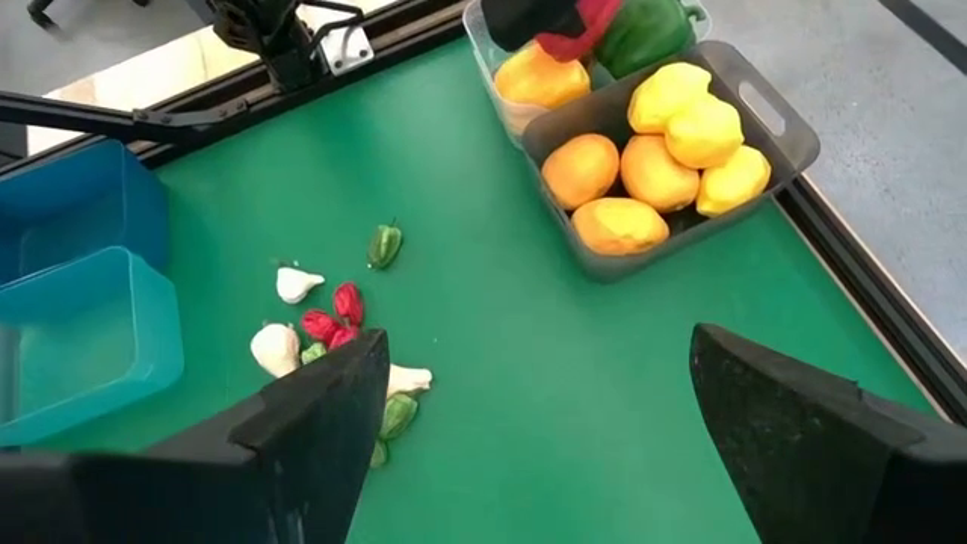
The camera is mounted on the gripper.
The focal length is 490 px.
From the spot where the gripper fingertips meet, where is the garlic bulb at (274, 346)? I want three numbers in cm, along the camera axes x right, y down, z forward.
(-19.0, 4.7, 31.1)
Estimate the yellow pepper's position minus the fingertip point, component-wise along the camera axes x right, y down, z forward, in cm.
(3.8, -19.0, 32.9)
